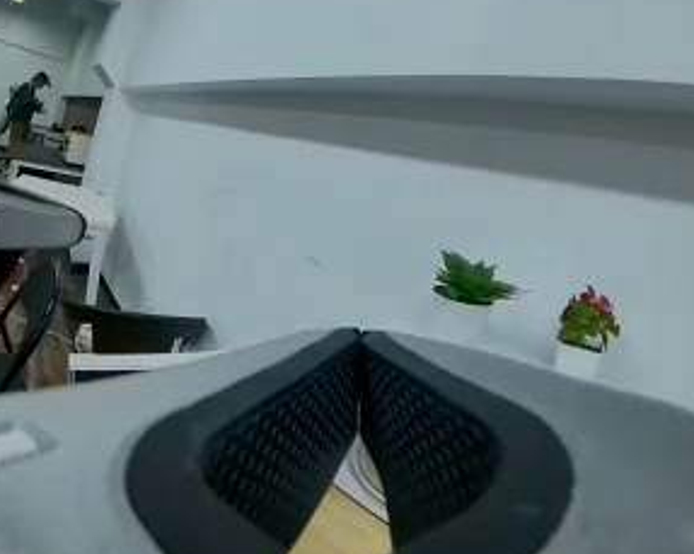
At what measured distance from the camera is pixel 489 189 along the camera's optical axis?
73.8cm

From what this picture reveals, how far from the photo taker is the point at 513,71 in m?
0.516

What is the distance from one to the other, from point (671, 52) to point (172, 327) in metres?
1.452

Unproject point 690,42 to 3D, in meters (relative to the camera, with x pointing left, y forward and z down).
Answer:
(-0.509, 0.328, -0.298)

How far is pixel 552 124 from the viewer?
62.9 cm

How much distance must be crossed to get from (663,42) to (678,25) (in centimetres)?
3.9

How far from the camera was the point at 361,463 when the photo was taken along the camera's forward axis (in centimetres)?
64.9

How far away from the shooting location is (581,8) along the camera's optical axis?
0.421 metres

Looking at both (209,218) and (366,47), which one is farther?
(209,218)

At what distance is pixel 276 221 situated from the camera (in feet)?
3.960

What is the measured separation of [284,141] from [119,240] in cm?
182.1

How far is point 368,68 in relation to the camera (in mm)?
724

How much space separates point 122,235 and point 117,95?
3.599 ft

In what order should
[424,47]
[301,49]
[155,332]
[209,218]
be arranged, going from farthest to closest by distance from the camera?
[209,218] → [155,332] → [301,49] → [424,47]

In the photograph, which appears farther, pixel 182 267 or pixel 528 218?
pixel 182 267

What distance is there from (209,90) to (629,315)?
1.768 metres

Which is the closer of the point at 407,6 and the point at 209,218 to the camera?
the point at 407,6

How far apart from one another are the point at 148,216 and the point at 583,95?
7.102 feet

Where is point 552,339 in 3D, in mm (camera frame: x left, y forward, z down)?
(-392, 678, 140)

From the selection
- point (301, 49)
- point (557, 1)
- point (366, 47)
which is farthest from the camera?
point (301, 49)

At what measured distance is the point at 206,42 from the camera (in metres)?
1.288

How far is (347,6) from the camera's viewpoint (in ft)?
2.504

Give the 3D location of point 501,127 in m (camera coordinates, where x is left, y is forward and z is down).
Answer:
(-0.339, 0.702, -0.310)
